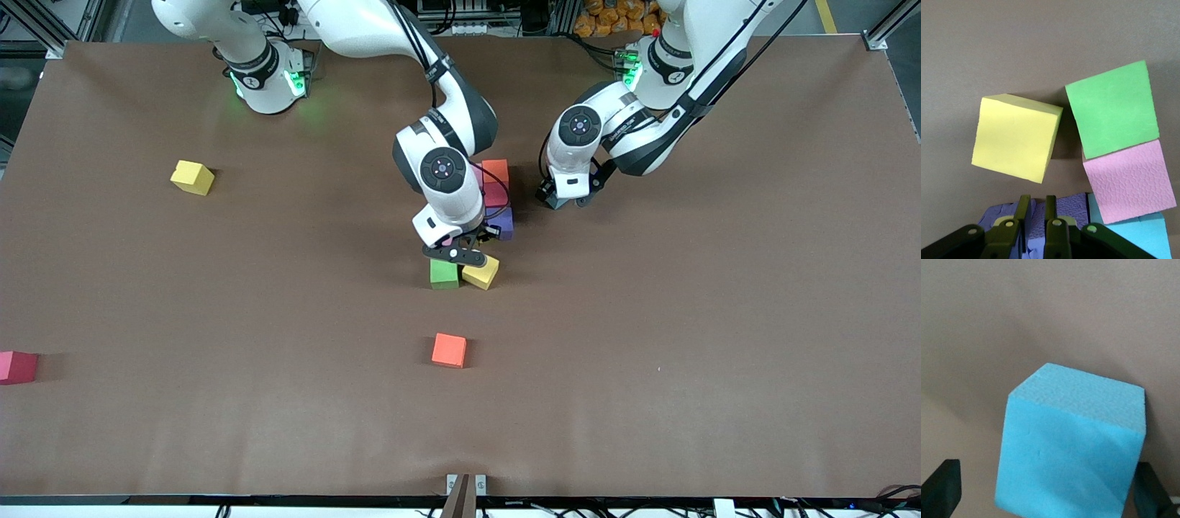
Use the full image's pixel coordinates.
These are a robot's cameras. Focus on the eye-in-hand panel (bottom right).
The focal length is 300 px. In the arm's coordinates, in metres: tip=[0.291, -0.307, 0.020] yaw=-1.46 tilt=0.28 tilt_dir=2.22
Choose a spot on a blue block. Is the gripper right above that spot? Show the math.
Blue block: pixel (1070, 451)
Where the gripper would land: (1047, 476)
Gap right in the picture ≈ 0.020 m
Gap up in the picture ≈ 0.034 m
Picture right, in the arm's axes = (cos(yaw), sin(yaw)) = (cos(-1.46), sin(-1.46)) = (0.111, -0.994)
Picture up, in the arm's axes = (-sin(yaw), cos(yaw)) = (0.994, 0.111)
Move = gap right * picture right + gap up * picture up = 0.020 * (0.111, -0.994) + 0.034 * (0.994, 0.111) = (0.036, -0.016) m
Goal = tip + move = (0.291, -0.307) + (0.036, -0.016) = (0.327, -0.323) m
Length of the move = sqrt(0.036^2 + (-0.016)^2) = 0.039 m
Lined up (within 0.02 m)? 0.039 >= 0.02, so no
